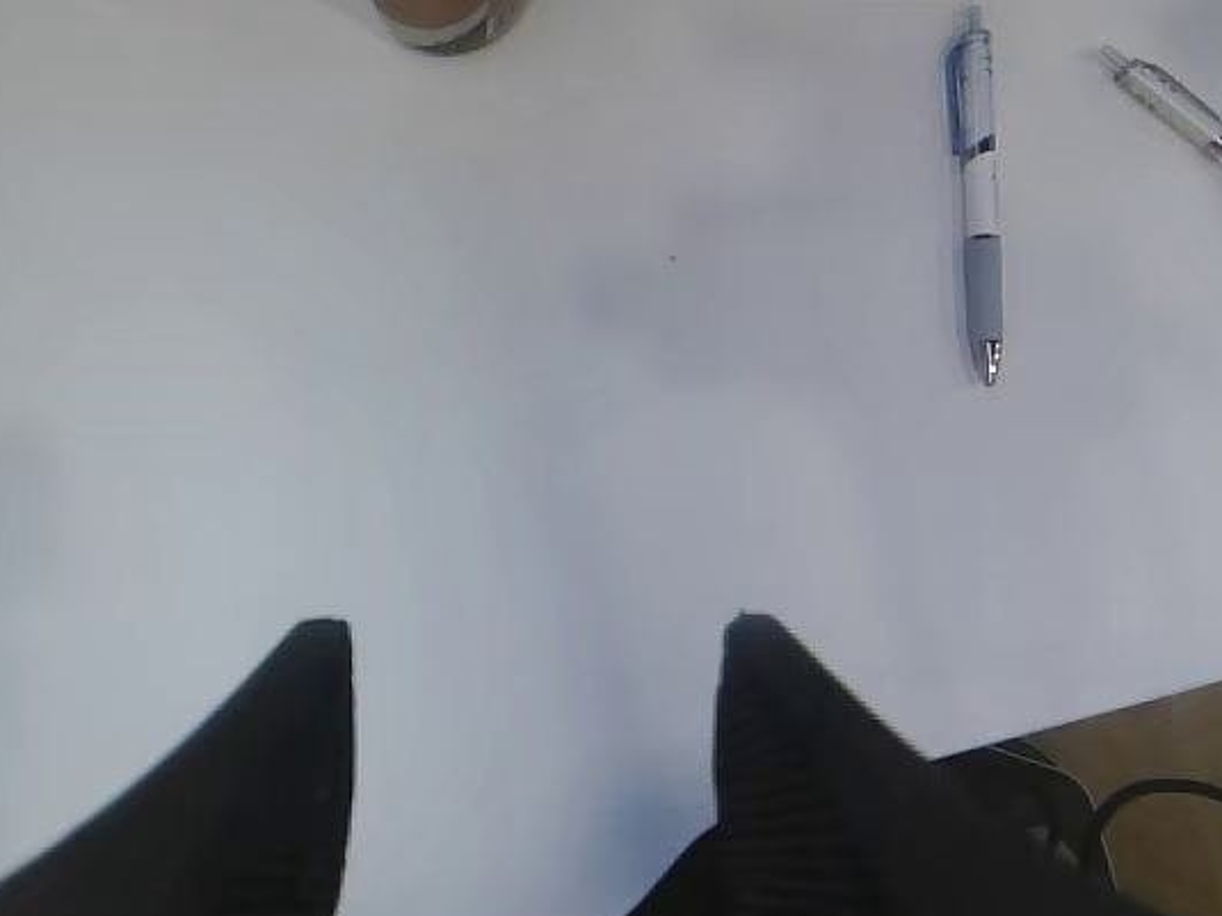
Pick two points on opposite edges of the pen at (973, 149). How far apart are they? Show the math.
Real size ≈ 14.9 cm
Edge pixels: (967, 10), (985, 382)
Size in pixels = √((985 - 967)² + (382 - 10)²) = 372 px
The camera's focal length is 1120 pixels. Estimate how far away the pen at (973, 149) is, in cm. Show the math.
Distance = focal length × real size / size in pixels = 1120 × 14.9 / 372 = 44.9 cm
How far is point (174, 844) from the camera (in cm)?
7.6
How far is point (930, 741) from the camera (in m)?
0.39
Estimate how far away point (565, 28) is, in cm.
42.8
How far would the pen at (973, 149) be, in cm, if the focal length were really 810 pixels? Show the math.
Distance = focal length × real size / size in pixels = 810 × 14.9 / 372 = 32.4 cm
